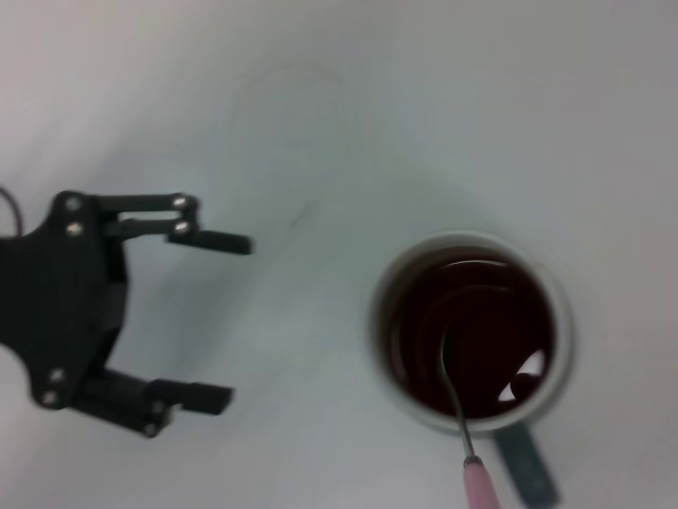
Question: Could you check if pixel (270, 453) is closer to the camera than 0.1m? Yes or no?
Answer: No

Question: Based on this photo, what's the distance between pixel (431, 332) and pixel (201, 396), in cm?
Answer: Straight line: 13.1cm.

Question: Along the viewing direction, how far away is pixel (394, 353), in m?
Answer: About 0.335m from the camera.

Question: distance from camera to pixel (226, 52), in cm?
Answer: It's roughly 40.2cm from the lens.

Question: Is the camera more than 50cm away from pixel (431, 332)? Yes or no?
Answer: No

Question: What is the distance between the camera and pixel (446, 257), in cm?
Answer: Depth: 33.3cm.

